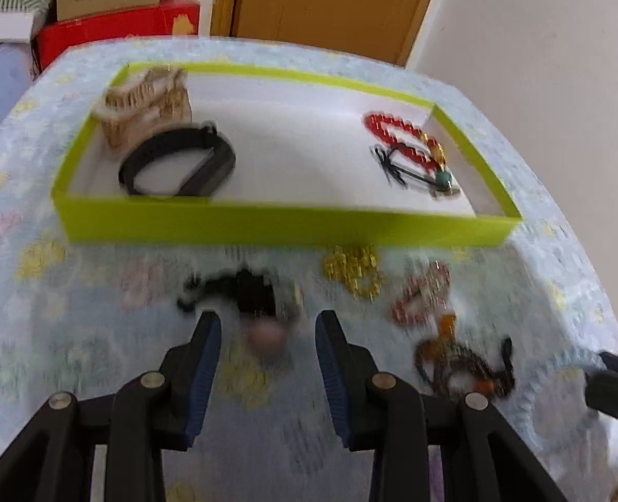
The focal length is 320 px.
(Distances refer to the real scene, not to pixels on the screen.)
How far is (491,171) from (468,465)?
0.221m

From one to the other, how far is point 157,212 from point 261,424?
0.309 ft

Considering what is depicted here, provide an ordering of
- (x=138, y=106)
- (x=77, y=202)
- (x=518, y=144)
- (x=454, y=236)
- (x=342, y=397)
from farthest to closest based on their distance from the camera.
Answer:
1. (x=518, y=144)
2. (x=454, y=236)
3. (x=138, y=106)
4. (x=77, y=202)
5. (x=342, y=397)

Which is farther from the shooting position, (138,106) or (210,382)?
(138,106)

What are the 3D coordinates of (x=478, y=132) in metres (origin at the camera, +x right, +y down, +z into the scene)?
(0.221, -0.145, 0.344)

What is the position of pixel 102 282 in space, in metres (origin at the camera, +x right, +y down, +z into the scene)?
(-0.090, 0.015, 0.119)

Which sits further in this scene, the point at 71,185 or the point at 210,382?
the point at 71,185

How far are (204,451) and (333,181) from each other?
0.542 feet

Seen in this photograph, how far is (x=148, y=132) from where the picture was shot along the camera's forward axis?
16.3cm

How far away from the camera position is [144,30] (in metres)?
0.517

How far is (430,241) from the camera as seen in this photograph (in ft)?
0.588

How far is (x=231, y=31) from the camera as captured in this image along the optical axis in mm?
764

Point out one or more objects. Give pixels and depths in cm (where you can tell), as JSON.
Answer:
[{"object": "green tray", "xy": [286, 221], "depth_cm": 14.0}, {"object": "black band", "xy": [179, 164]}]

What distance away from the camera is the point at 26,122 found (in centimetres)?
16.2

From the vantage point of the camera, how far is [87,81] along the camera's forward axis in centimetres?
21.2

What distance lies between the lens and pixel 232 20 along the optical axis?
73.7 cm

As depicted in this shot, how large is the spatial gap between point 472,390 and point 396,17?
4.356ft

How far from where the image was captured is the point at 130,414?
0.058 metres
